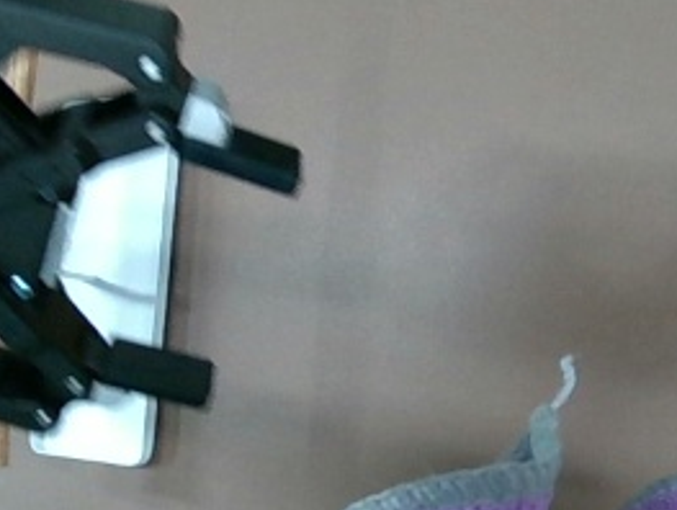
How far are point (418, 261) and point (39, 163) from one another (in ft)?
0.839

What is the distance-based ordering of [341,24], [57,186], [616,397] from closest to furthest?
1. [57,186]
2. [616,397]
3. [341,24]

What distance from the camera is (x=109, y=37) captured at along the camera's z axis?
1.058 feet

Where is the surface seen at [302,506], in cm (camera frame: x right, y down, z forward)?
(-2.0, 14.3, 56.7)

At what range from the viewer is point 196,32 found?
0.669 m

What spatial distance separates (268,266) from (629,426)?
241 mm

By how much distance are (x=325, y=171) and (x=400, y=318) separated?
0.102 metres

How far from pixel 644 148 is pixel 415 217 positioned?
0.132m

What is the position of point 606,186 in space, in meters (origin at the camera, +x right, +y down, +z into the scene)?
(0.135, -0.035, 0.496)

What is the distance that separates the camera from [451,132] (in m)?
0.551

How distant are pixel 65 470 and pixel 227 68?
0.919 feet

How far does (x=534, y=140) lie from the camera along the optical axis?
52.3cm

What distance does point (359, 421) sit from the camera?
1.821ft

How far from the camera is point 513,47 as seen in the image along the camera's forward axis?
538mm

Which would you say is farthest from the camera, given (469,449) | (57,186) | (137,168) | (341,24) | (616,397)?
(137,168)

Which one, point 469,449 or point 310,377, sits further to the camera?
point 310,377

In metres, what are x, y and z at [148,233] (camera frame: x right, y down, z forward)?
(-0.116, -0.012, 0.652)

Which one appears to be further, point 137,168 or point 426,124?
point 137,168

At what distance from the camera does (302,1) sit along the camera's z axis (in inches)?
24.57

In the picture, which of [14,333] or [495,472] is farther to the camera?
[14,333]

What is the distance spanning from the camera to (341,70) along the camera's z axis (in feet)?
1.969

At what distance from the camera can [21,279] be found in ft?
1.155

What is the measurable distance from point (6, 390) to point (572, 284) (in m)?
0.269
